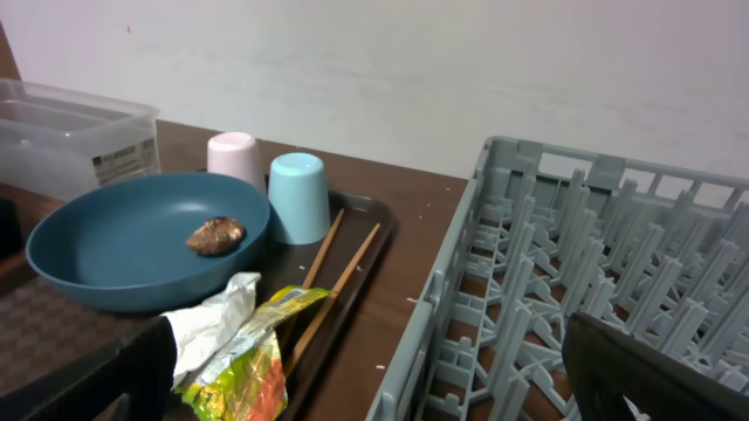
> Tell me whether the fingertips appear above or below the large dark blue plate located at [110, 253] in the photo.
In the photo, the fingertips are below the large dark blue plate located at [110, 253].
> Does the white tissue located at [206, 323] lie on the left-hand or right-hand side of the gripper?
The answer is left.
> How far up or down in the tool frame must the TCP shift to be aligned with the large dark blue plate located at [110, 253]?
Shift 4.9 inches down.
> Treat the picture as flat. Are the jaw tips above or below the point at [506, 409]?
In the picture, the jaw tips are above the point at [506, 409].
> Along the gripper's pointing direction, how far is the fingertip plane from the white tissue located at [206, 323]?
5.4 inches along the approach axis.
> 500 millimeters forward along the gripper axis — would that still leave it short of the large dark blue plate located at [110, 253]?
no
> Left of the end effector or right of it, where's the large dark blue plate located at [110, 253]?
left
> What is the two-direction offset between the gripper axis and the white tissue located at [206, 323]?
Shift 4.6 inches left and 4.4 inches down.
